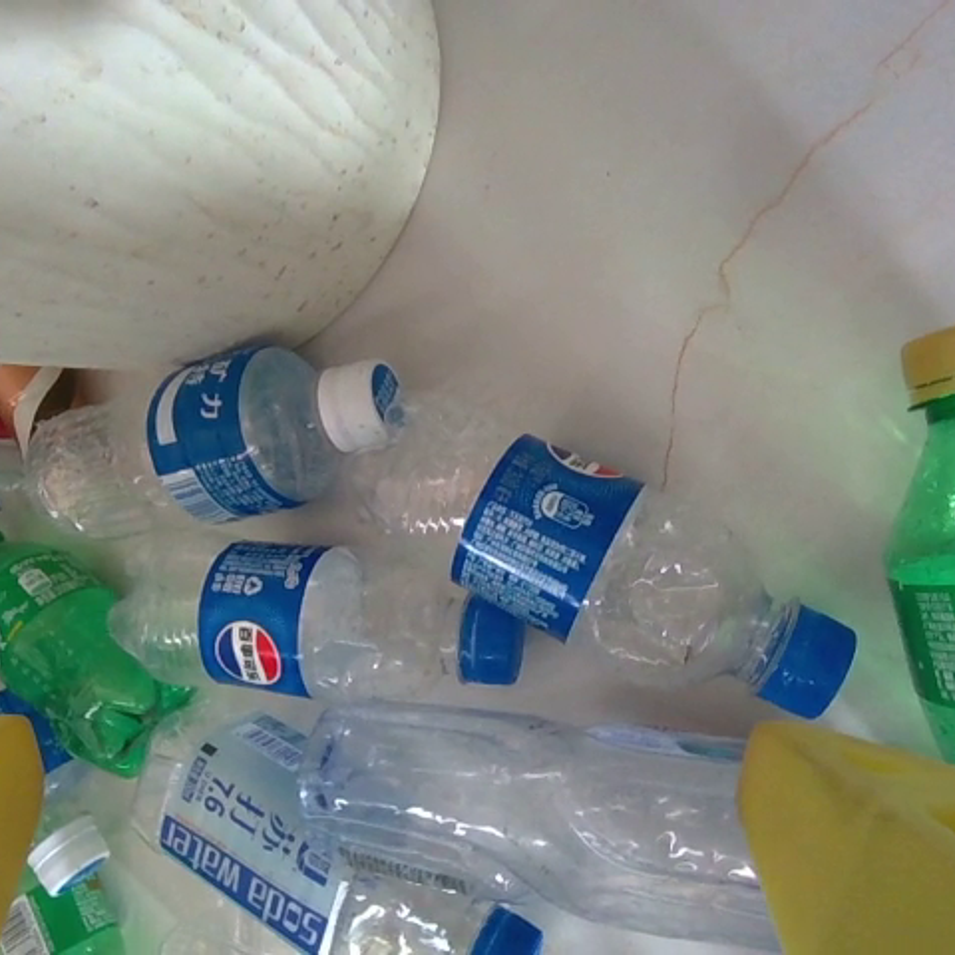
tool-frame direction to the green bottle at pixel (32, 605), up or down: down
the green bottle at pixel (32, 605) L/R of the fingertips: left
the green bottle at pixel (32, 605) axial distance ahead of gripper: 0.207 m
